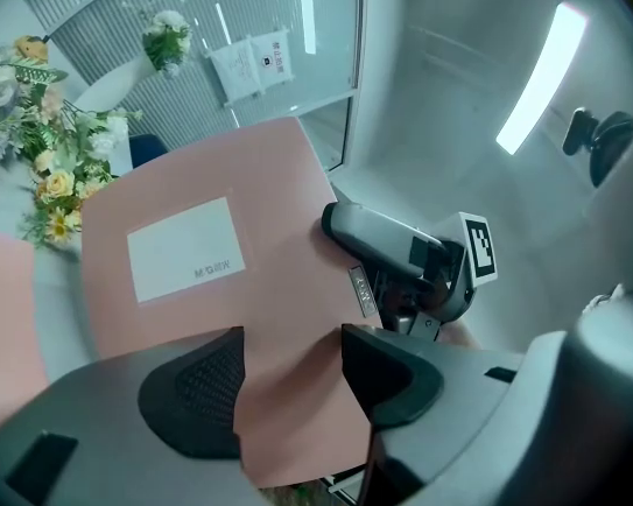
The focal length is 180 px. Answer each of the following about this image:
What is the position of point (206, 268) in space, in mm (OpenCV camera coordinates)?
(-81, 13, 115)

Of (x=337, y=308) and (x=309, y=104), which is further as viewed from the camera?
(x=309, y=104)

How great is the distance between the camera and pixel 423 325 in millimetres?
146

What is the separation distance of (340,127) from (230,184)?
79.93 inches

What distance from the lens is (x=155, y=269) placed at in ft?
0.352

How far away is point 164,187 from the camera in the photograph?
113 mm

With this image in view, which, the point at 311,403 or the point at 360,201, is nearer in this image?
the point at 311,403

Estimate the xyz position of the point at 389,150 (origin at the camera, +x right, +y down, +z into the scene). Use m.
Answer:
(1.136, -1.500, 2.341)

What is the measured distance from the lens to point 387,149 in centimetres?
234.7

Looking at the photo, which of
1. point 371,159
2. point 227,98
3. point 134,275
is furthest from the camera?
point 371,159

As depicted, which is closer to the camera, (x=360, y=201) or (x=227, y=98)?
(x=227, y=98)

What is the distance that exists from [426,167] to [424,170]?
0.056 meters

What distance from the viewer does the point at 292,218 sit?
0.424 ft

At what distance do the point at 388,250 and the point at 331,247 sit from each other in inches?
1.66

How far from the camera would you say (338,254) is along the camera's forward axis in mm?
132

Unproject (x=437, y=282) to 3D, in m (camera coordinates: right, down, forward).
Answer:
(0.111, 0.028, 0.148)

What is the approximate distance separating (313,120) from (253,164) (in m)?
1.727

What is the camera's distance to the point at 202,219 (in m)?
0.118

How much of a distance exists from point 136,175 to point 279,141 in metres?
0.144

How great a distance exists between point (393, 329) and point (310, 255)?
0.102m

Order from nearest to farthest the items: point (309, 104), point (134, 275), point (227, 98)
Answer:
point (134, 275), point (227, 98), point (309, 104)

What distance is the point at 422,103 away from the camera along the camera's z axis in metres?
1.505

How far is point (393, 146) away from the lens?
7.346ft
